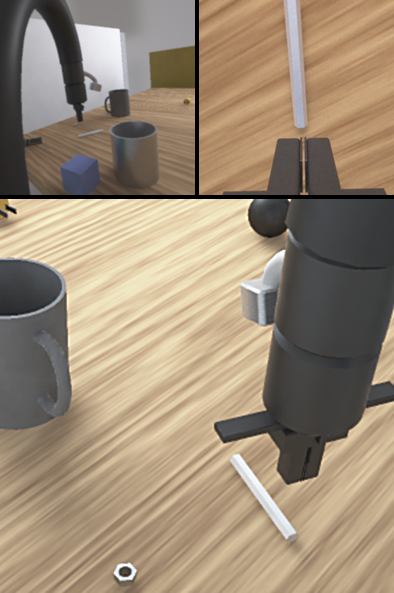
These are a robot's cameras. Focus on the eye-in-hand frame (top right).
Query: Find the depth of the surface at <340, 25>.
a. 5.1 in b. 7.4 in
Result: a
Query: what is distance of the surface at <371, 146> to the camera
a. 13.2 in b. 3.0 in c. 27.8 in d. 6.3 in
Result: d
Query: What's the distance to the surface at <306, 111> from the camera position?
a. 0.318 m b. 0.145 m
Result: b
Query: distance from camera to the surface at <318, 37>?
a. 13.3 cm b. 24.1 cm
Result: a
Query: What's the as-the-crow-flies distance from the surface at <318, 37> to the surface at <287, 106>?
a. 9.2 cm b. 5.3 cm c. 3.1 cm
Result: b
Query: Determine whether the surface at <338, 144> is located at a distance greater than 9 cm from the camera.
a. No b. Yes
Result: b
